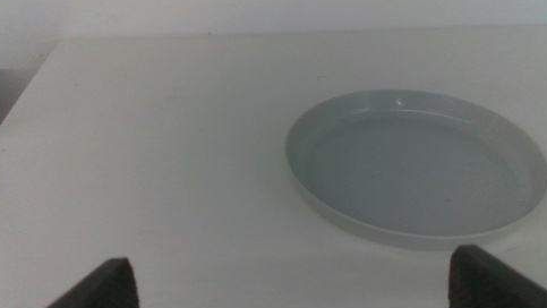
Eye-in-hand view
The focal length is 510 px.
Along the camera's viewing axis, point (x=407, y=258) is 30.5 centimeters out.
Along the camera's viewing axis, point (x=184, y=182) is 37.4 centimeters out.
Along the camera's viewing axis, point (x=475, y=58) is 54.3 centimeters out.
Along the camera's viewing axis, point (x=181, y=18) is 58.7 centimeters out.
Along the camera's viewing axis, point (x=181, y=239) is 32.5 centimeters out.
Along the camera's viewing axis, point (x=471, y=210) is 33.7 centimeters out.
